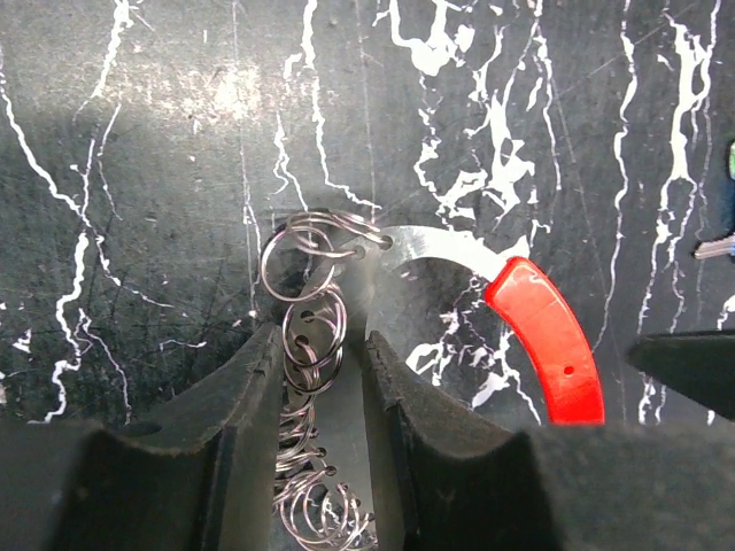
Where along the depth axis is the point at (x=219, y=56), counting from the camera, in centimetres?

Maybe 12.9 cm.

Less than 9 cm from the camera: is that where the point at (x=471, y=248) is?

No

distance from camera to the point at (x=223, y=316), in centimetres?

It's roughly 14.5 cm from the lens.

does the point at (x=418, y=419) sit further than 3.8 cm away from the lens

Yes

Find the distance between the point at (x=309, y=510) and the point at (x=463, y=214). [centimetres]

About 11.8 cm apart.

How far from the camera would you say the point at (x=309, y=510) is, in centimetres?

Roughly 17.4 cm.

